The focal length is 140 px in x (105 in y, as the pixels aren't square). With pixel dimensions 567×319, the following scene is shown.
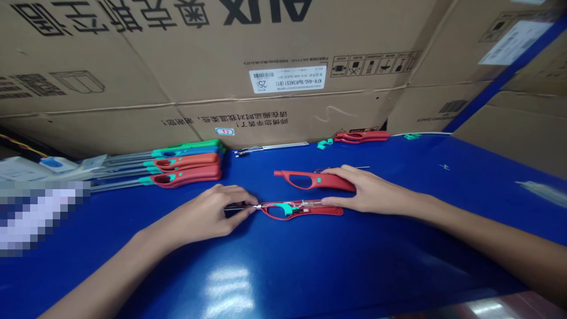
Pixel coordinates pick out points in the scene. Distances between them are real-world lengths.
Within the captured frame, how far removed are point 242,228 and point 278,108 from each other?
12.49 inches

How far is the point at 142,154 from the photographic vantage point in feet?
1.114

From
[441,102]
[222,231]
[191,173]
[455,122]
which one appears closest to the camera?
[222,231]

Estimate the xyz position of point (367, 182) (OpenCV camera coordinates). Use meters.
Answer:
(0.114, 0.044, 0.205)

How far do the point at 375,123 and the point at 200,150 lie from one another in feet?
1.554

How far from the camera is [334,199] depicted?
8.92 inches

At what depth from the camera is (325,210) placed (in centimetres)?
23.5

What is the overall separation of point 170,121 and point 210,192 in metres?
0.274

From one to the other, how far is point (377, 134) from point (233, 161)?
409 mm

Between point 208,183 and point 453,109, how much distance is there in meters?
0.699

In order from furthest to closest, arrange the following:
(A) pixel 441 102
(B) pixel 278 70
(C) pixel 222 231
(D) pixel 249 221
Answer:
(A) pixel 441 102, (B) pixel 278 70, (D) pixel 249 221, (C) pixel 222 231

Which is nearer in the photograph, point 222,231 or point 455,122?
point 222,231

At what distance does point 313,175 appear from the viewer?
245 millimetres

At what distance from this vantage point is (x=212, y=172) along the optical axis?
0.969ft

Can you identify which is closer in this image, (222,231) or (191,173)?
(222,231)

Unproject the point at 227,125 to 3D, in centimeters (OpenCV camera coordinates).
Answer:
(-15.0, -11.1, 35.3)

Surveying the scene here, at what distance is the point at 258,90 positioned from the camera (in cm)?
28.7

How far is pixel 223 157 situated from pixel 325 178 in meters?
0.269

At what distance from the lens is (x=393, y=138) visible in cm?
44.4

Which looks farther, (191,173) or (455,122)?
(455,122)

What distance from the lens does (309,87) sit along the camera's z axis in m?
0.290

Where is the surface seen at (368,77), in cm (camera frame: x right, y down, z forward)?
(16.3, -21.9, 28.7)

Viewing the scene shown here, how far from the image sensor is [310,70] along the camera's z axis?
0.266 metres
